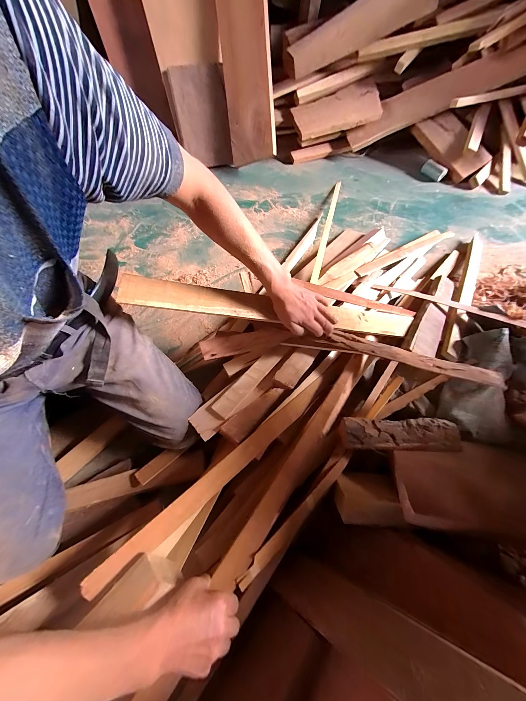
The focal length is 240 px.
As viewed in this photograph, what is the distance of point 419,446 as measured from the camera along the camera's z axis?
21.57 inches

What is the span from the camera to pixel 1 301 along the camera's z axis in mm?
212

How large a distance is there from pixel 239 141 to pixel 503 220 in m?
1.259

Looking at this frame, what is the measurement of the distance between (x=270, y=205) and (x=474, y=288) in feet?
2.871

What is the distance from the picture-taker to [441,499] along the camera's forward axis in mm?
460

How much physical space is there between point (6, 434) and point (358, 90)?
1.884 metres

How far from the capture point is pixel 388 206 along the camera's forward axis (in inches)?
42.94

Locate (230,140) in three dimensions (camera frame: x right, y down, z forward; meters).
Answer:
(-0.155, -1.009, 1.128)

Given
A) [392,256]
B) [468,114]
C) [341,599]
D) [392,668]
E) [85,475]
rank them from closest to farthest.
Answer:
[392,668], [341,599], [85,475], [392,256], [468,114]

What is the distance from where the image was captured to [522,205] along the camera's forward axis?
43.79 inches

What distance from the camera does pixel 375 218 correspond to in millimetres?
1037

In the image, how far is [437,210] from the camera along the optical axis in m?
1.048

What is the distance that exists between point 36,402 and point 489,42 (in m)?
2.201

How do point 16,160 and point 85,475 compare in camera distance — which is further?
point 85,475

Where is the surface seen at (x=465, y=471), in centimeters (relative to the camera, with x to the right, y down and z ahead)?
(45.2, 27.1, 52.5)

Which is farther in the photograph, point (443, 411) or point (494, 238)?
point (494, 238)

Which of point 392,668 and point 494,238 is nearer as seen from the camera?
point 392,668

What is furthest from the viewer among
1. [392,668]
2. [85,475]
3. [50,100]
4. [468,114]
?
[468,114]

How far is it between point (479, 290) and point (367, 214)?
0.546 metres

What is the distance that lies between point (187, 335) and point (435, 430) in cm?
73.5

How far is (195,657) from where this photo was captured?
0.314 m

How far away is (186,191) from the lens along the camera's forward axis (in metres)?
0.342

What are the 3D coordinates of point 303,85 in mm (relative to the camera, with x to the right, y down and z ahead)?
(190, -1258, 1115)
